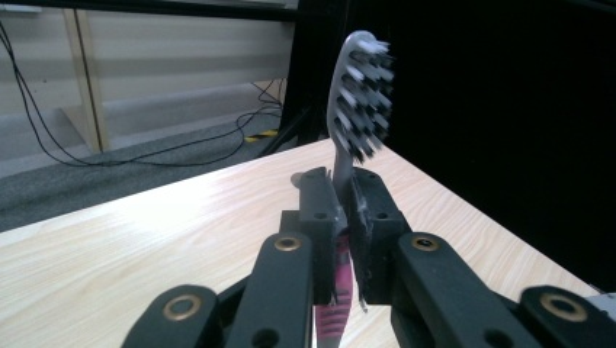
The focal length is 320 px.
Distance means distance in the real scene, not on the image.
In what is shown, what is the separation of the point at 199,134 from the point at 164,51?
466 mm

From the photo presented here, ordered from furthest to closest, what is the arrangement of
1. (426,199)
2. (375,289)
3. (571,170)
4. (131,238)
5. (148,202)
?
(571,170) > (426,199) > (148,202) > (131,238) > (375,289)

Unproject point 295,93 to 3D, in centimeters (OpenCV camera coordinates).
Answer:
(-5.2, -38.2, 150.0)

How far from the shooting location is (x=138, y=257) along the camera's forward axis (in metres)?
0.343

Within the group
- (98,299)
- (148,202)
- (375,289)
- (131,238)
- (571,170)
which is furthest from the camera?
(571,170)

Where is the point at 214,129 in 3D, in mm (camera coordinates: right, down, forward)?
(-514, -243, 1751)

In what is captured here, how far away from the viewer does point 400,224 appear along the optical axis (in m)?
0.077

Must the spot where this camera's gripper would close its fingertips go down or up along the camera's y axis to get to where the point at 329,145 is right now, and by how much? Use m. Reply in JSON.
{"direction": "up", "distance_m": 0.062}

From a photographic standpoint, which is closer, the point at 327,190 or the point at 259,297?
the point at 259,297

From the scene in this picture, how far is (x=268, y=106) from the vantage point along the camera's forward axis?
214.2 cm

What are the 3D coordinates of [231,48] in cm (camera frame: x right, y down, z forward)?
(-37.5, -62.7, 157.1)

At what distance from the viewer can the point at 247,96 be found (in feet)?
6.690

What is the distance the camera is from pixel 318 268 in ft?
0.258

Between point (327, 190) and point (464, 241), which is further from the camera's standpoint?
point (464, 241)

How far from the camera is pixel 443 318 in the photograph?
0.052 m

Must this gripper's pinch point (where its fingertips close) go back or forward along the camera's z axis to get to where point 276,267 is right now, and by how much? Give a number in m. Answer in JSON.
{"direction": "back", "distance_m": 0.049}

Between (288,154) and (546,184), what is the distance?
2.478ft

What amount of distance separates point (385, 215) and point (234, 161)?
154.2 cm

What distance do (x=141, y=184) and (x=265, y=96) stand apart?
1.124 metres

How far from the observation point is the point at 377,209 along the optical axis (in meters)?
0.081

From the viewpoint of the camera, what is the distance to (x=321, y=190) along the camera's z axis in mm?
92

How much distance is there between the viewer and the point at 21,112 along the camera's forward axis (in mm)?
1090

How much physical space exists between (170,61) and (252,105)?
72.3 centimetres

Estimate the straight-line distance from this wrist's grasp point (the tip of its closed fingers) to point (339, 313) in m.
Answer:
0.041

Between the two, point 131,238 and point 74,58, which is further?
point 74,58

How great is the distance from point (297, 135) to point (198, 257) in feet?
4.527

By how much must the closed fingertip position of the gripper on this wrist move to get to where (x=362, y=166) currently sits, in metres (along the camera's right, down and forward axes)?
(0.096, -0.021, 0.489)
